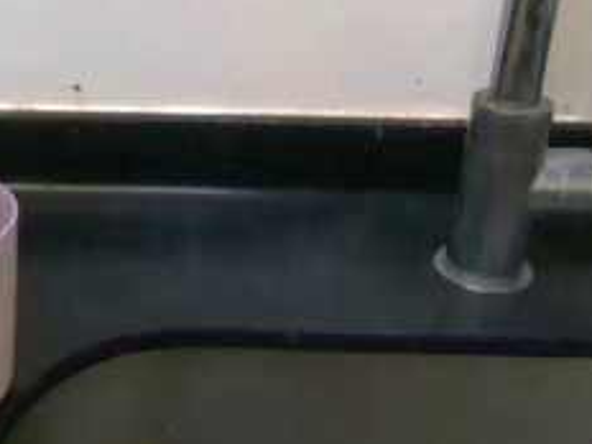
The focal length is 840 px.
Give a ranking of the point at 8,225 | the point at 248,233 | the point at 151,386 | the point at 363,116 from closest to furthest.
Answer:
the point at 8,225 → the point at 151,386 → the point at 248,233 → the point at 363,116

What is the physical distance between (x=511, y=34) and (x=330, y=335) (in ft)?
0.53

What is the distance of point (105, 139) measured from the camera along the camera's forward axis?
49.1 cm

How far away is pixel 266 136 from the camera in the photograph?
1.647 feet

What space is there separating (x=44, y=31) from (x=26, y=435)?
9.75 inches

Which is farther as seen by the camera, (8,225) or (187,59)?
(187,59)

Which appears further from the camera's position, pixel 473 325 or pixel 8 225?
pixel 473 325

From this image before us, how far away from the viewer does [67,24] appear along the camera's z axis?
1.552ft

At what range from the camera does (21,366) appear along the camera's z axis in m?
0.35

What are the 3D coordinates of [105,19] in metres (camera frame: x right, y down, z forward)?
(-0.112, -0.119, 0.474)

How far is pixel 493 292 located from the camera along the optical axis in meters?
0.43

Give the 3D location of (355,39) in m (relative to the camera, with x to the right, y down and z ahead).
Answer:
(0.034, -0.108, 0.496)

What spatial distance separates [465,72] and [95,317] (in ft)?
0.88

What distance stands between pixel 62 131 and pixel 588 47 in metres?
0.32

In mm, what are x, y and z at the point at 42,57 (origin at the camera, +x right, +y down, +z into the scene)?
(-152, -98, 480)

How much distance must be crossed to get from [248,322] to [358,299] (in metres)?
0.06

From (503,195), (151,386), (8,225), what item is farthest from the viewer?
(503,195)

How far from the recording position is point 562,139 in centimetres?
52.5

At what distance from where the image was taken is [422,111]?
0.52 m

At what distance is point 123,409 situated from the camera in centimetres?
36.9

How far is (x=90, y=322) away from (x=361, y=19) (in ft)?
0.78

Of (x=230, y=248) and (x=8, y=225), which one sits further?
(x=230, y=248)

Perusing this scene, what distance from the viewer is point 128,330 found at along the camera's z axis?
15.02 inches
